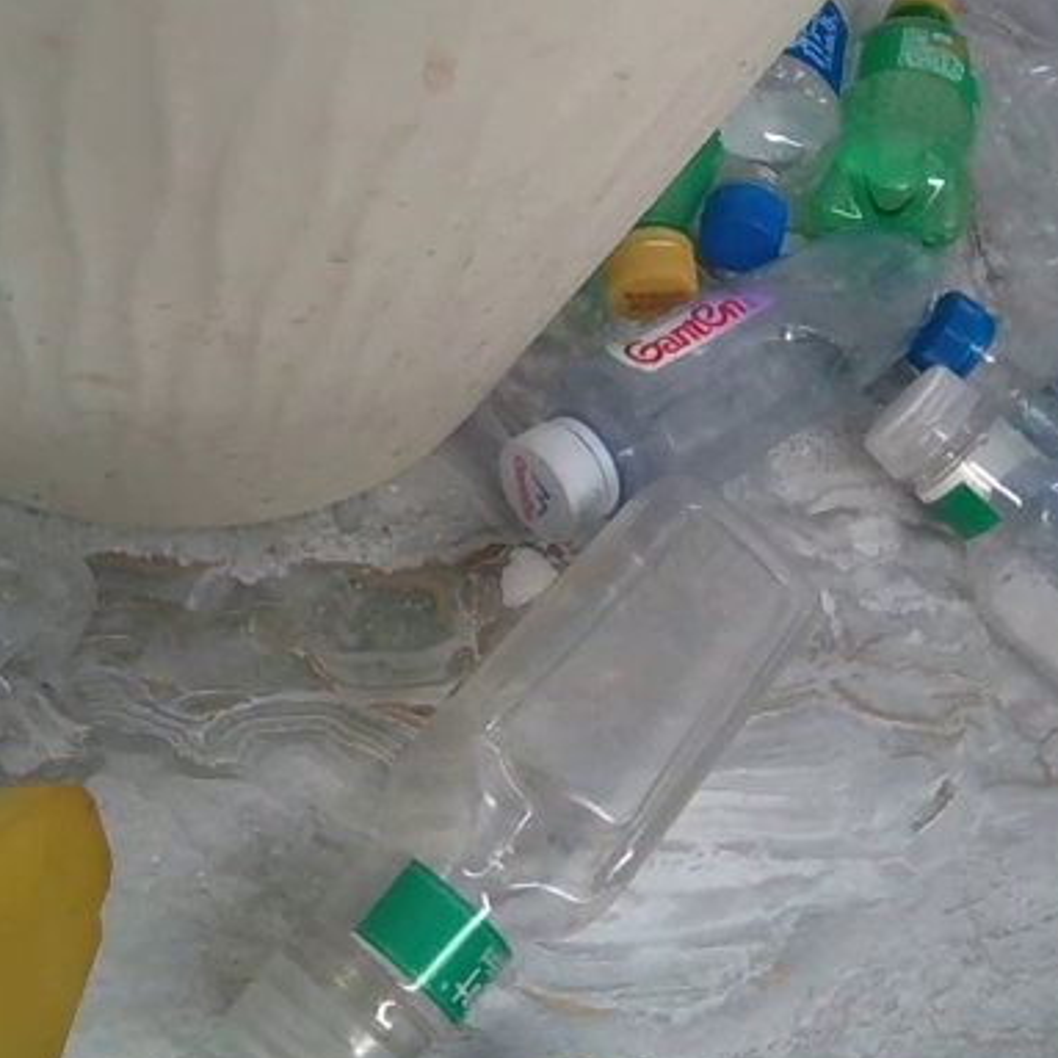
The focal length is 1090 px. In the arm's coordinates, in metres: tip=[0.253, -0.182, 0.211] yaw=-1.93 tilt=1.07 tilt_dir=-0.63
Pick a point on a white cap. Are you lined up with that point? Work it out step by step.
White cap: at (553, 468)
Going straight down, the gripper lands at: (291, 991)
Error right in the picture: about 0.046 m
Error up in the picture: about 0.126 m
Picture right, in the arm's axes = (cos(yaw), sin(yaw)) = (cos(-1.93), sin(-1.93)) = (-0.352, -0.936)
Picture up, in the arm's axes = (-sin(yaw), cos(yaw)) = (0.936, -0.352)
Move = error right * picture right + error up * picture up = 0.046 * (-0.352, -0.936) + 0.126 * (0.936, -0.352) = (0.102, -0.087) m
Goal = tip + move = (0.253, -0.182) + (0.102, -0.087) = (0.355, -0.269) m
Distance to move = sqrt(0.102^2 + (-0.087)^2) = 0.134 m
Lined up (within 0.02 m)? 0.134 >= 0.02, so no
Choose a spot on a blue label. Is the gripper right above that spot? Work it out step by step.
Blue label: at (830, 45)
Going straight down, the gripper lands at: (291, 991)
Error right in the picture: about 0.141 m
Error up in the picture: about 0.325 m
Picture right, in the arm's axes = (cos(yaw), sin(yaw)) = (cos(-1.93), sin(-1.93)) = (-0.352, -0.936)
Picture up, in the arm's axes = (-sin(yaw), cos(yaw)) = (0.936, -0.352)
Move = error right * picture right + error up * picture up = 0.141 * (-0.352, -0.936) + 0.325 * (0.936, -0.352) = (0.255, -0.246) m
Goal = tip + move = (0.253, -0.182) + (0.255, -0.246) = (0.508, -0.428) m
Distance to move = sqrt(0.255^2 + (-0.246)^2) = 0.354 m
Lined up (within 0.02 m)? 0.354 >= 0.02, so no
